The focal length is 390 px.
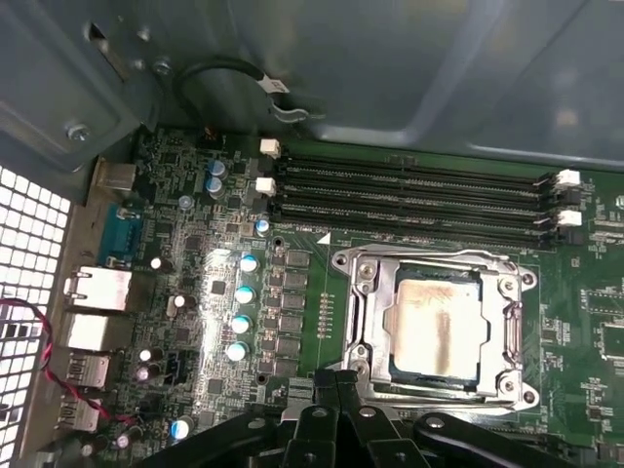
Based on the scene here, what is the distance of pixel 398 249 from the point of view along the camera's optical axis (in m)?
0.194

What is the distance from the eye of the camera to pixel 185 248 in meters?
0.194

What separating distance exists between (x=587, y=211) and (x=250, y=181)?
0.582 feet

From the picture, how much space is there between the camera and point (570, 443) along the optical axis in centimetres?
17.8

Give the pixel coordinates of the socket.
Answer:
[361, 376]

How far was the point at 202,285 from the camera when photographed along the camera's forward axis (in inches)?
7.49

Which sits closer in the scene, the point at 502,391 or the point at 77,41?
the point at 77,41

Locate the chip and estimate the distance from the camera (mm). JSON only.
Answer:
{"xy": [436, 327], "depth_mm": 180}

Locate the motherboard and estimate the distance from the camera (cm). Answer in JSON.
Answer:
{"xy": [195, 284], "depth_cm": 19.0}

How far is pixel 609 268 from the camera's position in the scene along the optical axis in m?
0.195

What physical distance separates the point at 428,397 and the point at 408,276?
5.7 cm

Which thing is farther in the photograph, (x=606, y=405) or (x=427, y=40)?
(x=606, y=405)

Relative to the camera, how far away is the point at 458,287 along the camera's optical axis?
18.4 cm

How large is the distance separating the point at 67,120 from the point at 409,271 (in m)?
0.154

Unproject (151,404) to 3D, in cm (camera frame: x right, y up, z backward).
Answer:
(-7.3, -7.6, -17.7)

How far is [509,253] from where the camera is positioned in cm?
19.5

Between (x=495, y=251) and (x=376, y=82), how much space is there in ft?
0.339

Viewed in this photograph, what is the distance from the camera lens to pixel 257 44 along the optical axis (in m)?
0.145

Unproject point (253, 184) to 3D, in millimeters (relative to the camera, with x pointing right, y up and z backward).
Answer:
(-29, 28, -201)

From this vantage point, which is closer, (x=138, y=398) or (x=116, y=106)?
(x=116, y=106)
